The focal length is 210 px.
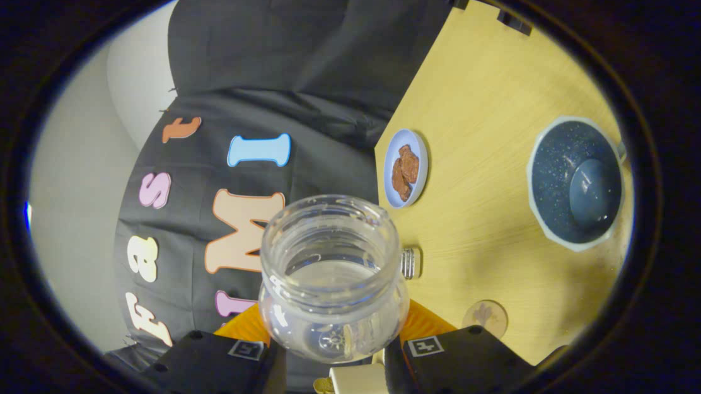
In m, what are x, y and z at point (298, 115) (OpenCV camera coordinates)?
(-0.272, -0.513, 1.016)

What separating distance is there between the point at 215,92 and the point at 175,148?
529 mm

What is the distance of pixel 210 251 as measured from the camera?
652mm

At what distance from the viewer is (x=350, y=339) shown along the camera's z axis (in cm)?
7.6

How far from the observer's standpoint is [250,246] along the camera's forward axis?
2.254ft

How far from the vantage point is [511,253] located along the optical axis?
0.644ft

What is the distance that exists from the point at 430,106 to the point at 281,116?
811mm

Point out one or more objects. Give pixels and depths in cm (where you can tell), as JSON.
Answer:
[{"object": "clear open-mouthed bottle", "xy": [332, 275]}, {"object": "dark speckled cup", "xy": [578, 183]}, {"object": "round coaster", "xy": [485, 316], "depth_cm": 19.3}, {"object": "table", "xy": [483, 101], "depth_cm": 26.3}, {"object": "blue plate", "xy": [406, 168], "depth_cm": 50.4}]

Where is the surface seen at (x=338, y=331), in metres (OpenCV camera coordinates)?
(-0.004, 0.071, 0.077)

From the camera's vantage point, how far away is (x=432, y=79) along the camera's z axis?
0.422m

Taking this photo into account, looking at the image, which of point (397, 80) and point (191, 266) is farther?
point (397, 80)

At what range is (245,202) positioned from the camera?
0.760 metres

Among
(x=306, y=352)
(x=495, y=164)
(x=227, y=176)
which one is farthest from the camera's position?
(x=227, y=176)

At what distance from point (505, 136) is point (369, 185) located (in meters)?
0.647

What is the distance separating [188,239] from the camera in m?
0.659

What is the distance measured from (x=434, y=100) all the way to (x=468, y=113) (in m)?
0.145

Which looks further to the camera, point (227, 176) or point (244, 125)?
point (244, 125)

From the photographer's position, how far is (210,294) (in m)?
0.580
